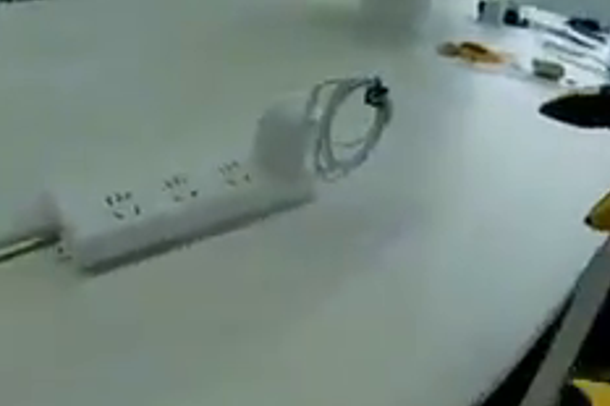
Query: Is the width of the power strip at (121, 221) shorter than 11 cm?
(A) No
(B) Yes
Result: (B) Yes
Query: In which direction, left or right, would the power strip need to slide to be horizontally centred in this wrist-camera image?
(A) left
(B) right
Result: (B) right
